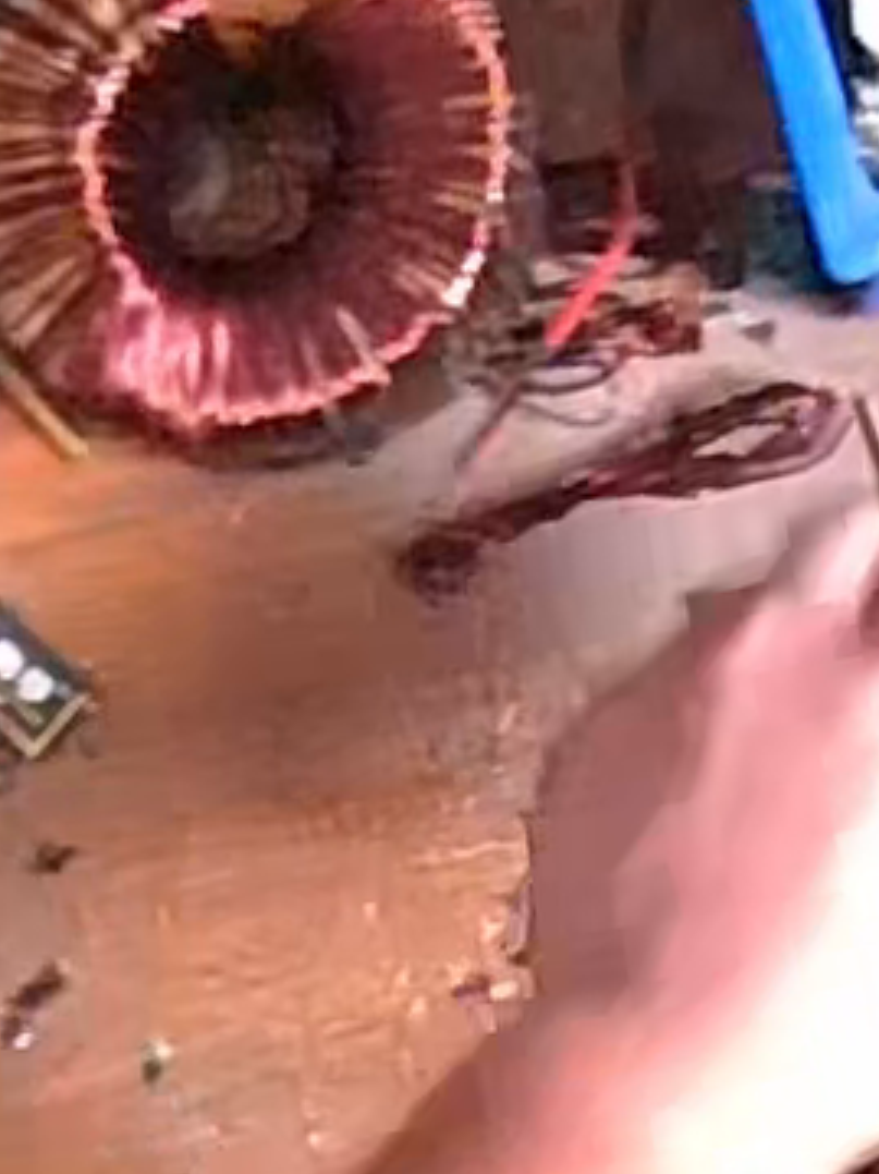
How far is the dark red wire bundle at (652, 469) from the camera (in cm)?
51.0
